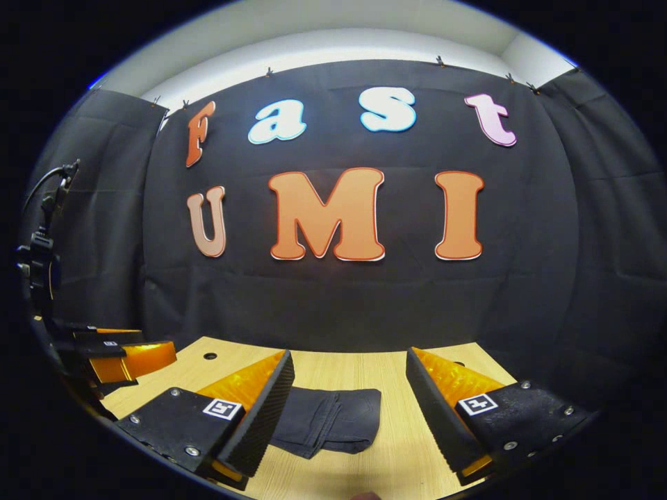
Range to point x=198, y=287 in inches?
30.4 in
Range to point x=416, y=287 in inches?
24.8 in
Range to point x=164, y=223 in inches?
29.0 in
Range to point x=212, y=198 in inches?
27.2 in
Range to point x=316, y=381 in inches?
20.9 in
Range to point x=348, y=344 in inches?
27.2 in
